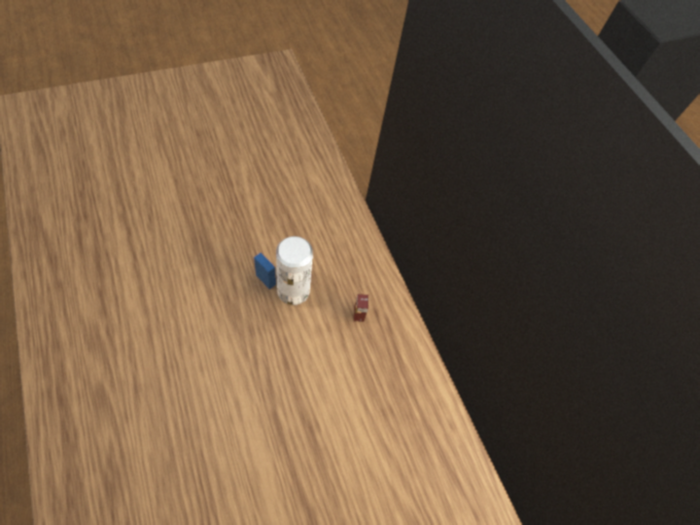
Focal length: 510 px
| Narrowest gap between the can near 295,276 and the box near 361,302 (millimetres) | 77 |
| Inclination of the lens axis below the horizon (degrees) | 59 |
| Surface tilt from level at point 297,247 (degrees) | 0 |
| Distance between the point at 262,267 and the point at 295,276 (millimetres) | 79 |
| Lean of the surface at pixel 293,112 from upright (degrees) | 90 |
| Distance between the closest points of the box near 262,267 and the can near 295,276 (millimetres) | 5 |
